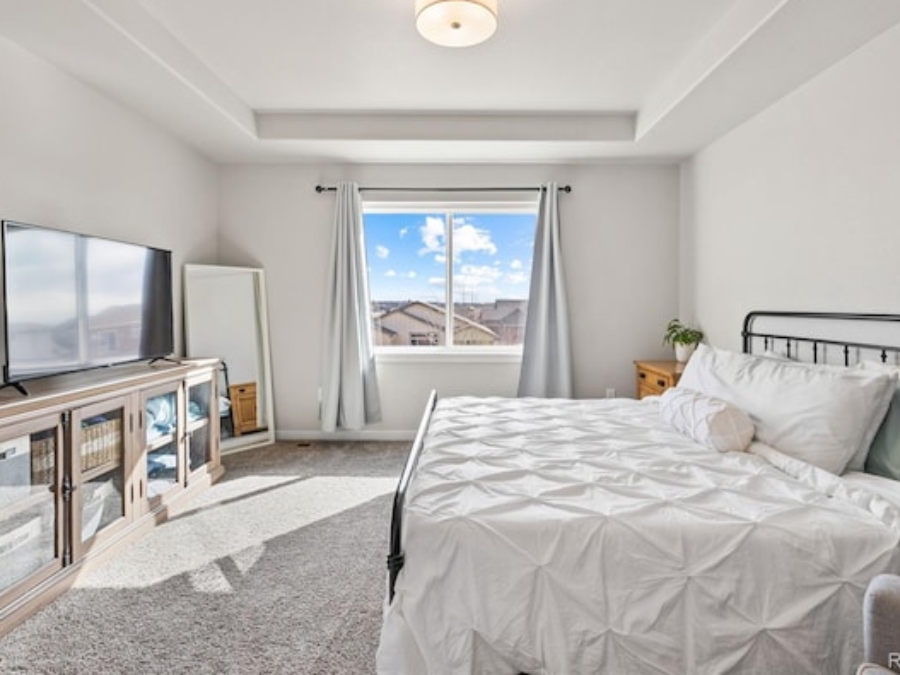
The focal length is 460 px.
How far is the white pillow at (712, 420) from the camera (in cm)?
195.4
